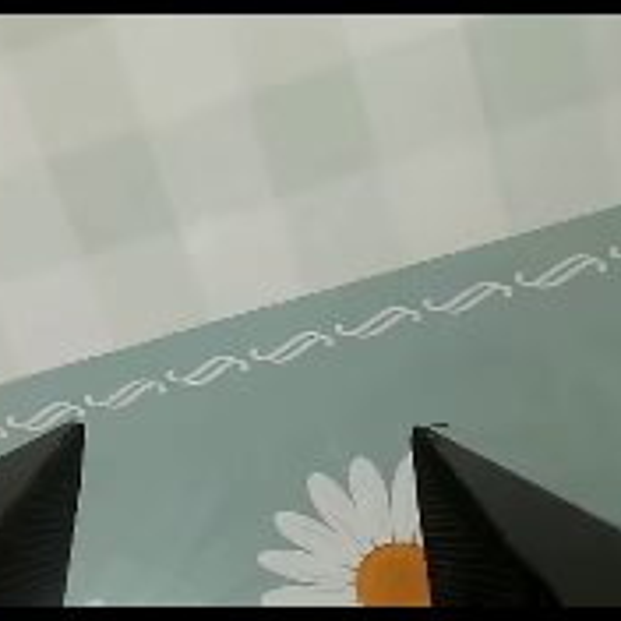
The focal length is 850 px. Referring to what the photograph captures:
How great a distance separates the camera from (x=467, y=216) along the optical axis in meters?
0.321

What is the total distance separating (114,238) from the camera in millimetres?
323

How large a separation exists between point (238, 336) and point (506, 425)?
0.113 m

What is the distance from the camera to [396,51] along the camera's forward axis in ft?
1.001

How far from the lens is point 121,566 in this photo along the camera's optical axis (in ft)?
1.186

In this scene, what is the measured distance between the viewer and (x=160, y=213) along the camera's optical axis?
320mm

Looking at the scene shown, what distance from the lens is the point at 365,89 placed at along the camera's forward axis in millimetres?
309

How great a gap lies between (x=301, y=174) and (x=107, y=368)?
0.359 ft

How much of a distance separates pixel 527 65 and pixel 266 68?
3.64 inches

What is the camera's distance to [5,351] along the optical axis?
335 mm

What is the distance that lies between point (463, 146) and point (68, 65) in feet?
0.483

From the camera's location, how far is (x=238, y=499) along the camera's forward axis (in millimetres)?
353

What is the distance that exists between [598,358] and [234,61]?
0.586ft

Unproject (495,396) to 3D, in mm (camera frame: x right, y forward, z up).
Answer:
(73, 341, -34)

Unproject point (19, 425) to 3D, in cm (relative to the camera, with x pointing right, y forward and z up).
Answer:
(-12.0, 34.3, -4.7)

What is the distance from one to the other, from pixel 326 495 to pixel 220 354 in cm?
7.5

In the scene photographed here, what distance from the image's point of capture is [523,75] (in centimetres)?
30.8

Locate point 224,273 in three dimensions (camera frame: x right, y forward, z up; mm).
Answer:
(-33, 327, 14)
